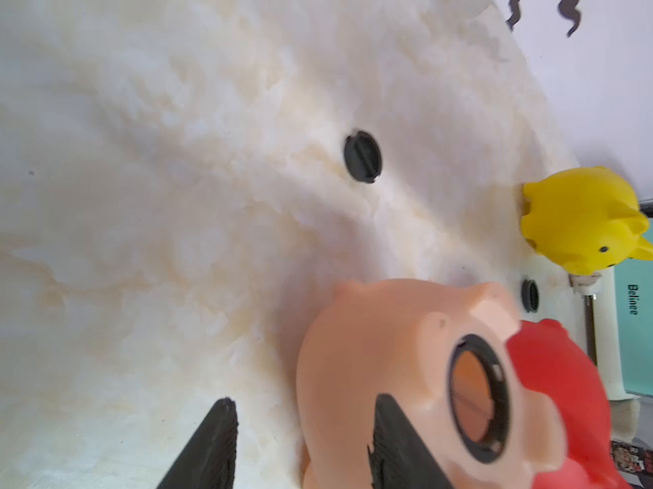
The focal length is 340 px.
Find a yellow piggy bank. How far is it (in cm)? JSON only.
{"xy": [580, 220], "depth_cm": 36.6}
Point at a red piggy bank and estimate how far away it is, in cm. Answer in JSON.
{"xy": [560, 380], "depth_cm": 21.4}
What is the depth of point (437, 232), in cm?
30.0
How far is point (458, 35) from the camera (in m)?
0.364
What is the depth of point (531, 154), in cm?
47.1
